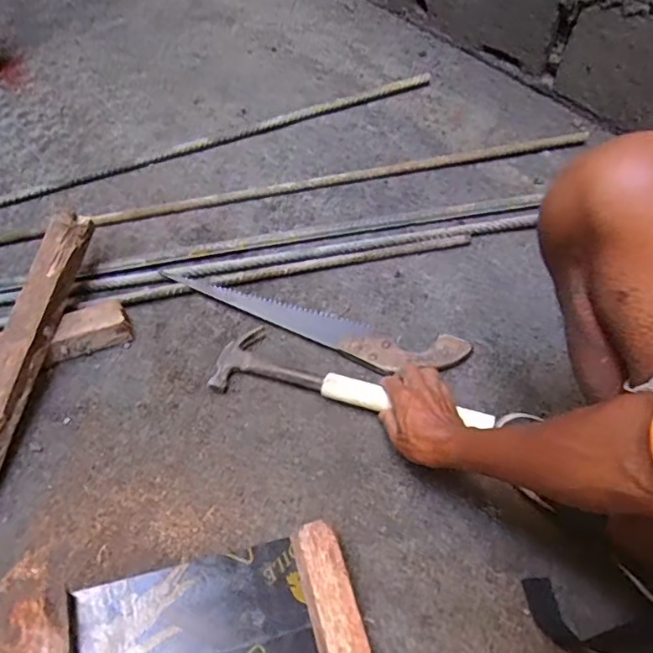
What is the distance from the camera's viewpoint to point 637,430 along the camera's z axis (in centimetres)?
40.2

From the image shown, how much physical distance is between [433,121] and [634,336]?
0.73m

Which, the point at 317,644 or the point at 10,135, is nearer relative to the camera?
the point at 317,644

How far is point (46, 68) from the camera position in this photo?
1.14 m

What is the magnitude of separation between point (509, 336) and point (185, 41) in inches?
35.22

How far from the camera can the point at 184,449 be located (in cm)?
71.9

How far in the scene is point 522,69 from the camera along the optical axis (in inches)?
41.50

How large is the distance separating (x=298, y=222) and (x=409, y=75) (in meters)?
0.43

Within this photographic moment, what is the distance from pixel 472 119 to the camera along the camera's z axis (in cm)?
102.4

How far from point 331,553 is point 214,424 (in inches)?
9.43

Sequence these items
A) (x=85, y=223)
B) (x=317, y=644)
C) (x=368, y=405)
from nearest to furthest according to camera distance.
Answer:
1. (x=317, y=644)
2. (x=368, y=405)
3. (x=85, y=223)

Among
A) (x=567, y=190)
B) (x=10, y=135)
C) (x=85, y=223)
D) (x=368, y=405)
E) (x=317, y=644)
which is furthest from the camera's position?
(x=10, y=135)

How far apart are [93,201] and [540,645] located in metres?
0.90

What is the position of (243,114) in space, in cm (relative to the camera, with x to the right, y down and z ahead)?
(-15.8, -40.4, 106.6)

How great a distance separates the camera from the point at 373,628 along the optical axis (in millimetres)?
603

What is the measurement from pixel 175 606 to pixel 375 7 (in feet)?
3.86

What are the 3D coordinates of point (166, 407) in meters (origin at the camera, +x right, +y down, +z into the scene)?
(-0.215, 0.109, 0.750)

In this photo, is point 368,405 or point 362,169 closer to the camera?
point 368,405

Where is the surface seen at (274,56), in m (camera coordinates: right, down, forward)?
(-0.107, -0.557, 1.152)

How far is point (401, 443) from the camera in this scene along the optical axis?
2.065ft

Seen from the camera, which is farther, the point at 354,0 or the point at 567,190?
the point at 354,0

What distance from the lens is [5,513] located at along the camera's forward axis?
678 mm

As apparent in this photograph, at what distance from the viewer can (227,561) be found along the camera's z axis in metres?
0.60
